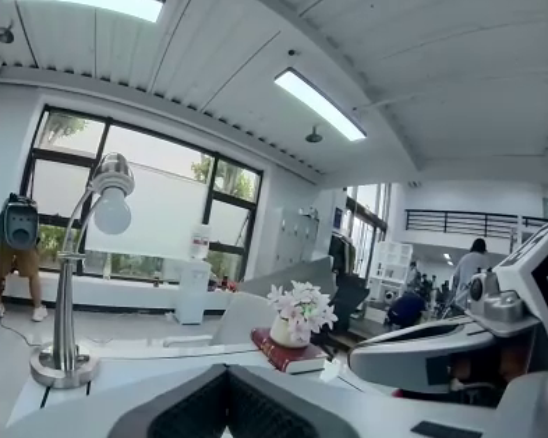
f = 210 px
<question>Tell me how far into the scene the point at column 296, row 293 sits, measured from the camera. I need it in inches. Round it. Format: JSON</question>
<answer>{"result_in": 23}</answer>
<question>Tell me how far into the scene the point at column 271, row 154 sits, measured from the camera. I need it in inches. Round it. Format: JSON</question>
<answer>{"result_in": 142}</answer>
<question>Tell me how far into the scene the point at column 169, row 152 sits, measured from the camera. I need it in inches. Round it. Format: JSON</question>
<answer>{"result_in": 114}</answer>
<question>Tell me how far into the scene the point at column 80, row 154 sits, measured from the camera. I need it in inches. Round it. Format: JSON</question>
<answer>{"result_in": 81}</answer>
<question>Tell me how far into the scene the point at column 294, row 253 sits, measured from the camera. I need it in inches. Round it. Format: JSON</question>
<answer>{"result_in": 135}</answer>
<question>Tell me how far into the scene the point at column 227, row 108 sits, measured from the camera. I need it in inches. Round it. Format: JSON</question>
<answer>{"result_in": 107}</answer>
